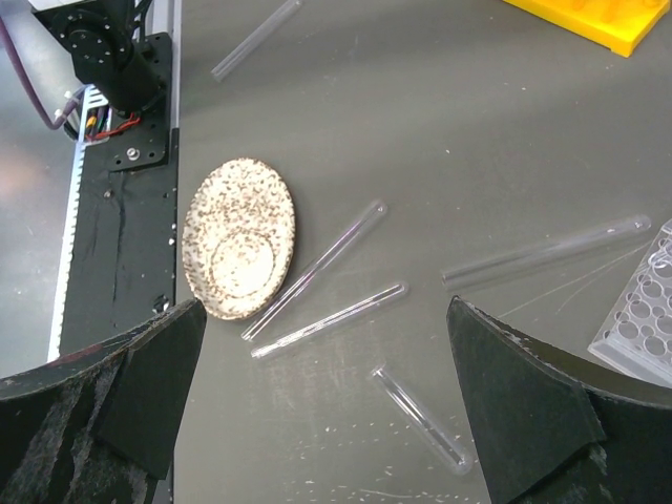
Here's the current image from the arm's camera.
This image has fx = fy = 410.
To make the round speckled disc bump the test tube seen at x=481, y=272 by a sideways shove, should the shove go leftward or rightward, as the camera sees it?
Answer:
rightward
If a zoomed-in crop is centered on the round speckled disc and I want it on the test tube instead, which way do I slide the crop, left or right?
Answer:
right
